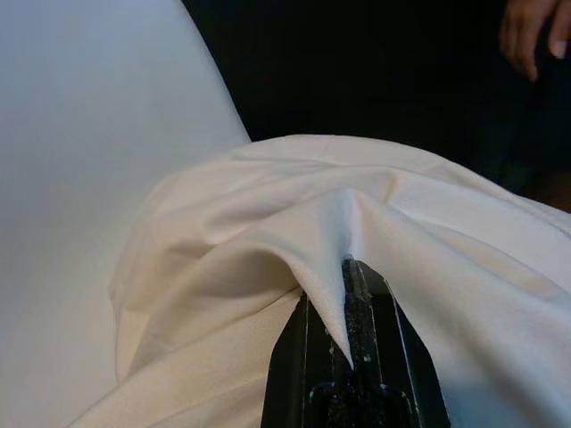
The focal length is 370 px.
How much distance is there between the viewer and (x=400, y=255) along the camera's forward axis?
0.337 feet

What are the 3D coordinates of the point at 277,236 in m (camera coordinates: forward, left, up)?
(0.100, 0.002, -0.006)

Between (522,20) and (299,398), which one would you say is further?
(522,20)

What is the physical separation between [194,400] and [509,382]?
0.254ft

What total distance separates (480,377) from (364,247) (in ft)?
0.141

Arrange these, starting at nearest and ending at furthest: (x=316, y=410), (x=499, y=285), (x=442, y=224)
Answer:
(x=316, y=410) → (x=499, y=285) → (x=442, y=224)

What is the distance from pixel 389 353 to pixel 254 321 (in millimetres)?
49

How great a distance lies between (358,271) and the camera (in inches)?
3.42

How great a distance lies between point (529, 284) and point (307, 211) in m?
0.069

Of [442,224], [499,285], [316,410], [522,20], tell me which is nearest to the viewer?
[316,410]

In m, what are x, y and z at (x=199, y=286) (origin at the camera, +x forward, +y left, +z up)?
(0.124, 0.029, -0.024)

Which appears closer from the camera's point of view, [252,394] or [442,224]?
[252,394]

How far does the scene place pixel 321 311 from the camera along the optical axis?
0.078 meters

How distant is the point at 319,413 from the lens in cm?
6.3

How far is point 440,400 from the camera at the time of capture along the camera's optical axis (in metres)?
0.064

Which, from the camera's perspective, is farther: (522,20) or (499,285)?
(522,20)

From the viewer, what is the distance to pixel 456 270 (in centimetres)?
9.5

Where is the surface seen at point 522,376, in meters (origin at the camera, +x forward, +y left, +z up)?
(0.077, -0.050, -0.034)

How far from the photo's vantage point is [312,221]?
0.338 feet

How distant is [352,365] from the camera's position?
0.069 meters

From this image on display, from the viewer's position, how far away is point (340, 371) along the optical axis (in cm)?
6.8

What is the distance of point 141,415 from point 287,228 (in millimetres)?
67
